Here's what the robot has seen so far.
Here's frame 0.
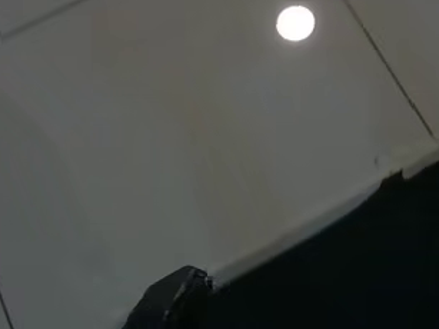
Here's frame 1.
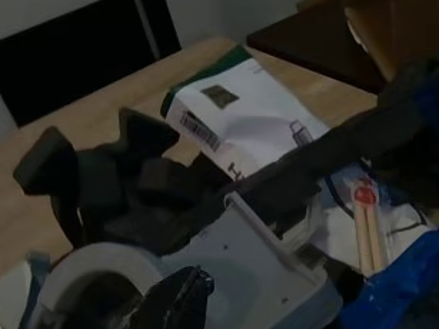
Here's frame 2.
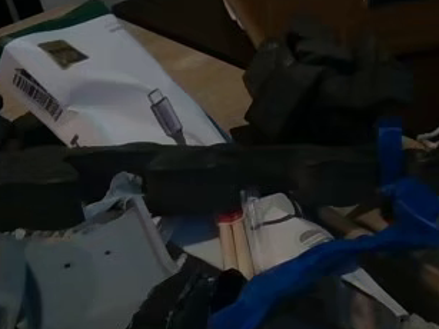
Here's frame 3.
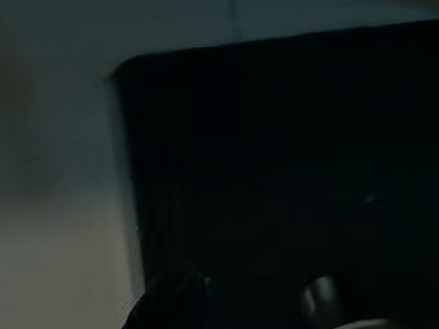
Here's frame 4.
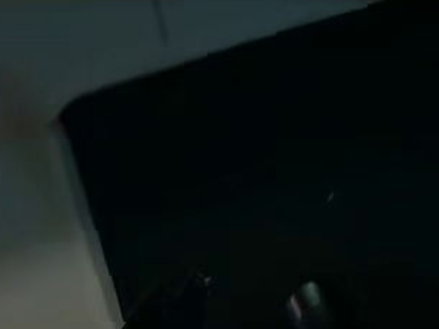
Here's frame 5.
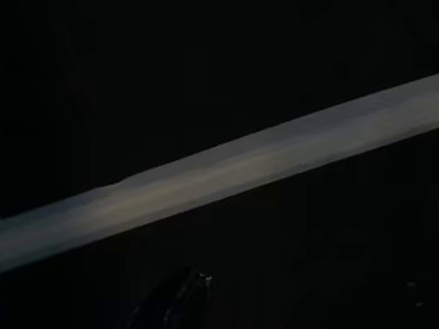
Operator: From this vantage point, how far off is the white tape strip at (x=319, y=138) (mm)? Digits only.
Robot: 649
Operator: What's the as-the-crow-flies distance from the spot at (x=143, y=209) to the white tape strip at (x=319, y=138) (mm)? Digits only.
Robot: 213
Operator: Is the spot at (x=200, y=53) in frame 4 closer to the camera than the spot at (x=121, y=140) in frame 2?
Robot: nope
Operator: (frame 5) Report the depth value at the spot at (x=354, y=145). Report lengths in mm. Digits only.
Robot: 641
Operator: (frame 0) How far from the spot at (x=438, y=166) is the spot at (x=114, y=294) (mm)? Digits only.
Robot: 409
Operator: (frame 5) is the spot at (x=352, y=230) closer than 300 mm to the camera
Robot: nope
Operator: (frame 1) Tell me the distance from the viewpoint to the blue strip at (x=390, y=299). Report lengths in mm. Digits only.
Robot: 186
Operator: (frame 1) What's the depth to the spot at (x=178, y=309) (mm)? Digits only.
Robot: 91
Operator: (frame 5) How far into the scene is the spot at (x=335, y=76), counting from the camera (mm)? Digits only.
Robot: 670
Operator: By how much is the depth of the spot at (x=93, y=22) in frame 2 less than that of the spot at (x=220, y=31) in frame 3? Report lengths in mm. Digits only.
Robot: 370
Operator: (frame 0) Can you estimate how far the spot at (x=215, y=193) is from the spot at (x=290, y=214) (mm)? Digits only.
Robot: 96
